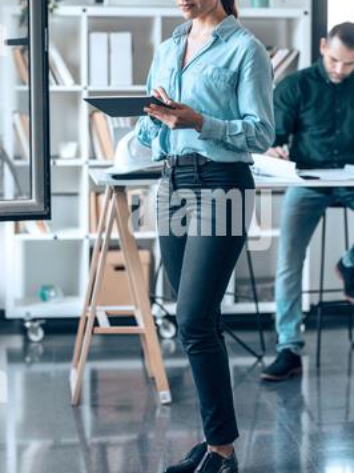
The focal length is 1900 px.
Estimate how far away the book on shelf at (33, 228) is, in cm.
937.8
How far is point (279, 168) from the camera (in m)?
7.112
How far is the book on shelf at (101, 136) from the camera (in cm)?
936.5
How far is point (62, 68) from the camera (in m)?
9.279
